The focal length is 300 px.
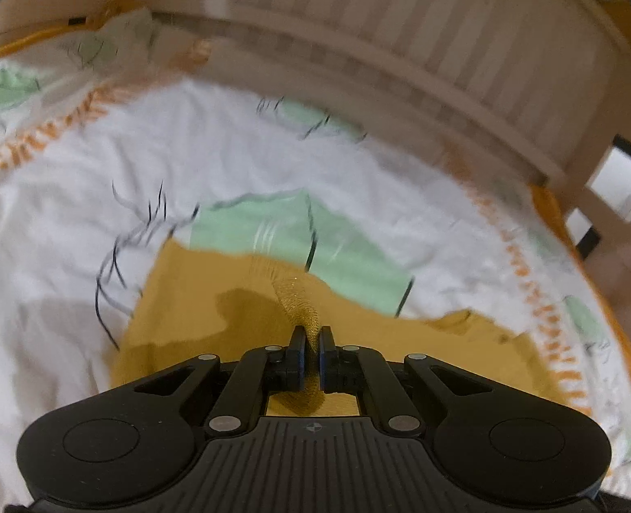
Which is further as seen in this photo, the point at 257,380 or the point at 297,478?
the point at 257,380

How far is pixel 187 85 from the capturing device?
23.06 inches

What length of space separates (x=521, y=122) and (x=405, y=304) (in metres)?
1.107

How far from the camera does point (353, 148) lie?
1.916 ft

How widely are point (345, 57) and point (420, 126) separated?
35.6 cm

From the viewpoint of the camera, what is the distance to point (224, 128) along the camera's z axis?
1.549 ft

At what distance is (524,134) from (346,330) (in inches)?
47.06

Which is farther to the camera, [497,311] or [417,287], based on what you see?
[497,311]

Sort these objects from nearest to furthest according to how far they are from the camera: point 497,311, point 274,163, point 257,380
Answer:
point 257,380
point 497,311
point 274,163

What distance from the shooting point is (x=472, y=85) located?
87.5 centimetres

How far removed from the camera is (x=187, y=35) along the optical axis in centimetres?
74.7

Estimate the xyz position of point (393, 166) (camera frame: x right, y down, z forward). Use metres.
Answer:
(0.162, -0.188, 0.602)

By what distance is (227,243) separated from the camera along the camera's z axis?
28.8 centimetres

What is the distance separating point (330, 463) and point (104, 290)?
214 millimetres

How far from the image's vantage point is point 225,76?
2.382 ft

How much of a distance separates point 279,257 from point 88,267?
0.177 meters

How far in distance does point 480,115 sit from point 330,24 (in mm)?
618

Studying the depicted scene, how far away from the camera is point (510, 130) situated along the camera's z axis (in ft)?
2.963

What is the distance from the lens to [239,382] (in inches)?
3.06

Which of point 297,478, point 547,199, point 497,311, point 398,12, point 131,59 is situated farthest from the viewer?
point 547,199

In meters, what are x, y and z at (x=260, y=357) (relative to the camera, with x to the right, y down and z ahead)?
(-0.018, 0.033, 0.095)

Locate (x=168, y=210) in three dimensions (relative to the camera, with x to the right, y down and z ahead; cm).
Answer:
(-15.6, -5.0, 29.4)

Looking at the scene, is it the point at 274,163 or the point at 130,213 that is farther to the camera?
the point at 274,163
